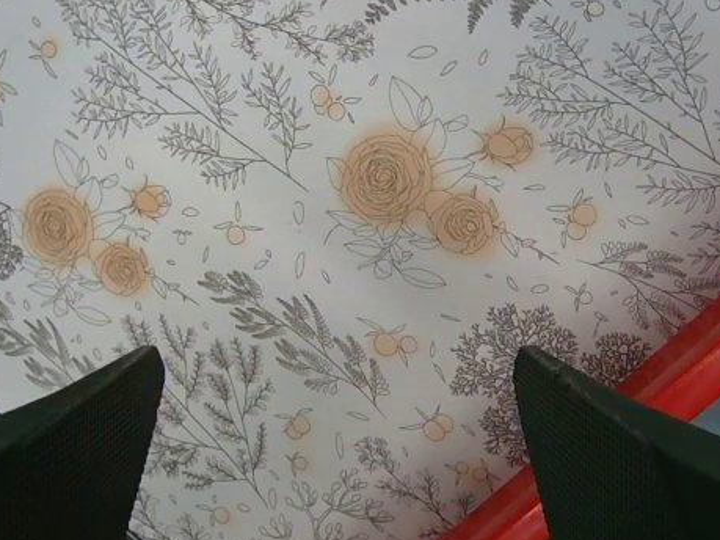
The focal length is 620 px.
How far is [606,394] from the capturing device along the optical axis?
4.40 inches

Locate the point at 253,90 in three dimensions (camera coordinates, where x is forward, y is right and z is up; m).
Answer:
(0.288, -0.050, 0.084)

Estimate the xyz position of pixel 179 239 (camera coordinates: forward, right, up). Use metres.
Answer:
(0.304, -0.090, 0.015)

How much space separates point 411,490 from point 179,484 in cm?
12.3

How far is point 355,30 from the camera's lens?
277mm

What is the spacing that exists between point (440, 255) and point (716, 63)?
137 millimetres

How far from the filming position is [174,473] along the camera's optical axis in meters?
0.322

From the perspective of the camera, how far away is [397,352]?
11.56 inches

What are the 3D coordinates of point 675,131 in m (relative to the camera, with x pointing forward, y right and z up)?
(0.262, 0.132, 0.058)

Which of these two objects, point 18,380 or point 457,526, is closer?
point 457,526

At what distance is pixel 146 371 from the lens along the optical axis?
13.4 cm

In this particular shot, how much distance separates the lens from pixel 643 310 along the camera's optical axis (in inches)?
10.75

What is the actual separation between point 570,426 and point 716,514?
0.147ft

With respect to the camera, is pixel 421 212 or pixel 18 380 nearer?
pixel 421 212

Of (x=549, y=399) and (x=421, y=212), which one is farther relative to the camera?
(x=421, y=212)

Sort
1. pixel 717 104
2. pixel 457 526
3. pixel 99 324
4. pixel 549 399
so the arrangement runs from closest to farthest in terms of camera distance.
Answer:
pixel 549 399, pixel 717 104, pixel 457 526, pixel 99 324

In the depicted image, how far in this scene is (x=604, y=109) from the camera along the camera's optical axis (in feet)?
0.869

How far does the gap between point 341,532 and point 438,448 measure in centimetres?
6.9

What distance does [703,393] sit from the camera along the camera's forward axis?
7.82 inches

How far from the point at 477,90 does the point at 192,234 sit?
15.1 cm

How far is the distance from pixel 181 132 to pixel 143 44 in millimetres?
45

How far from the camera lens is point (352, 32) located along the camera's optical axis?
0.277m

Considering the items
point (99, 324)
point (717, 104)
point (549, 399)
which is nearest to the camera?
point (549, 399)
